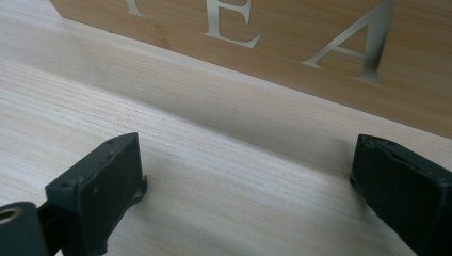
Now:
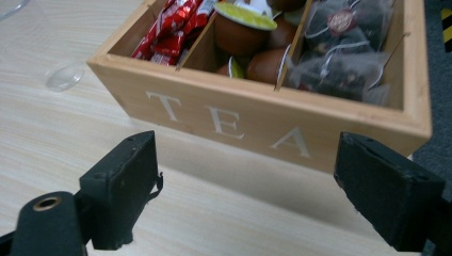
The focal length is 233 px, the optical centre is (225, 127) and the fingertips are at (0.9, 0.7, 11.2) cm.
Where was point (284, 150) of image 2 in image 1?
[329, 71]
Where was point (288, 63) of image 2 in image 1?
out of view
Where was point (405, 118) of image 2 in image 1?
out of view
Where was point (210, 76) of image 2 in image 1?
out of view
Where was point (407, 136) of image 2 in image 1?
out of view
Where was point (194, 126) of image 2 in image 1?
[170, 25]
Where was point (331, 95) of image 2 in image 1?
out of view
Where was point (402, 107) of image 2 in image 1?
out of view
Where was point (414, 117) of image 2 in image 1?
out of view
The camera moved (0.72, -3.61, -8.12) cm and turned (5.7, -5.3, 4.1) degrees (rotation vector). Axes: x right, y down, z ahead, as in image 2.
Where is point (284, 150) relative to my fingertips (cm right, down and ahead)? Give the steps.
Match in image 1: (329, 71)
Lens distortion: small
With the camera's turn undone = (329, 71) rotated by (-5.7, 5.3, -4.1) degrees = (350, 85)
Shift in x = 350 - 284 = 66 px
Pixels from centre = 350 - 225 = 125 px
Depth = (focal length * move right - pixels from centre * move ahead) / shift = (233 * 0.72 - 125 * (-8.12)) / 66 = (167.76 - (-1015)) / 66 = 1182.76 / 66 = 17.9 cm
Right of the camera = (x - centre x) * depth / focal length = (284 - 225) * 17.9 / 233 = 4.5 cm
Down from the camera = (y - centre y) * depth / focal length = (150 - 127) * 17.9 / 233 = 1.8 cm
From the fingertips = (right, down, depth) - fingertips = (4.5, 1.8, 17.9) - (0.9, 0.7, 11.2) = (3.6, 1.1, 6.7) cm
Between the fingers? no
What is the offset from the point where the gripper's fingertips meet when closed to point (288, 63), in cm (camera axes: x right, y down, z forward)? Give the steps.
Match in image 1: out of view, so can't triangulate
Depth by eye ~ 15.0 cm
Right of the camera = (x - centre x) * depth / focal length = (288 - 225) * 15.0 / 233 = 4.1 cm
Down from the camera = (y - centre y) * depth / focal length = (63 - 127) * 15.0 / 233 = -4.1 cm
From the fingertips = (right, down, depth) - fingertips = (4.1, -4.1, 15.0) - (0.9, 0.7, 11.2) = (3.2, -4.8, 3.8) cm
Between the fingers? no
